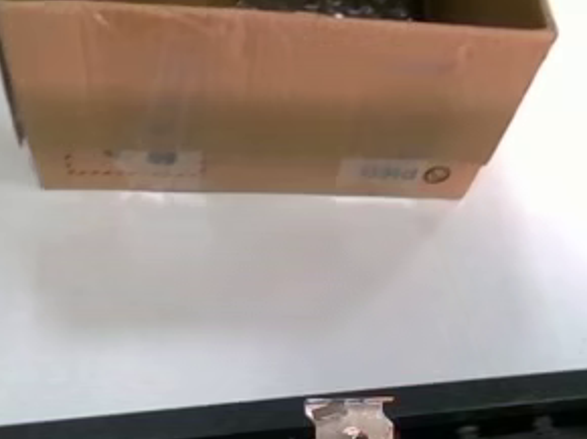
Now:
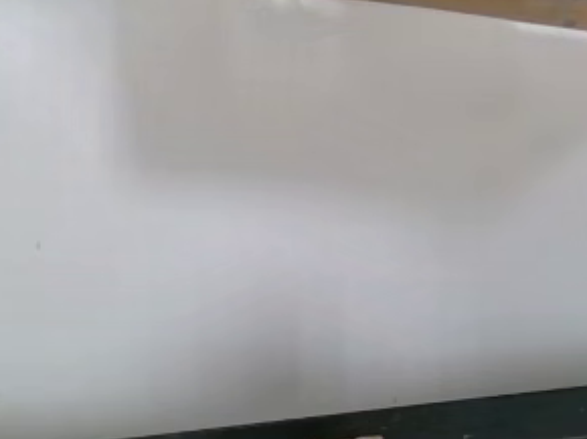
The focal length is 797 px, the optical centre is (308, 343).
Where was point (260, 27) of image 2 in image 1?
[146, 219]
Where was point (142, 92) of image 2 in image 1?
[63, 274]
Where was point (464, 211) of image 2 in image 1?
[308, 333]
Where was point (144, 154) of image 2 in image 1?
[68, 318]
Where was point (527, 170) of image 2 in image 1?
[351, 299]
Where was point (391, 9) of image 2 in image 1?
[241, 197]
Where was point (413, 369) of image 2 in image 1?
out of view
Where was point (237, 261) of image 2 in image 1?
[143, 388]
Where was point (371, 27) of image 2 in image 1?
[228, 211]
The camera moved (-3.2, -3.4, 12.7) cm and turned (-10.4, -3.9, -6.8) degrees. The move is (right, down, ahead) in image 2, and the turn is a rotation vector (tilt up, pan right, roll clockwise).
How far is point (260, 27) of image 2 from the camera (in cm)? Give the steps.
In image 1: (146, 219)
Lens distortion: small
Without the rotation = (146, 219) rotated by (10.4, 3.9, 6.8) degrees = (221, 51)
Shift in x = 221 - 260 = -39 px
Pixels from centre = 221 - 308 = -87 px
Depth = (focal length · move right - pixels from centre · move ahead) / shift = (797 · (-3.2) - (-87) · 12.7) / (-39) = (-2550.4 - (-1104.9)) / (-39) = -1445.5 / (-39) = 37.1 cm
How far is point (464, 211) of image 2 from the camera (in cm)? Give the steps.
In image 1: (308, 333)
Lens distortion: small
Without the rotation = (308, 333) rotated by (10.4, 3.9, 6.8) degrees = (373, 190)
Shift in x = 373 - 464 = -91 px
Pixels from centre = 373 - 308 = 65 px
Depth = (focal length · move right - pixels from centre · move ahead) / shift = (797 · (-3.2) - 65 · 12.7) / (-91) = (-2550.4 - 825.5) / (-91) = -3375.9 / (-91) = 37.1 cm
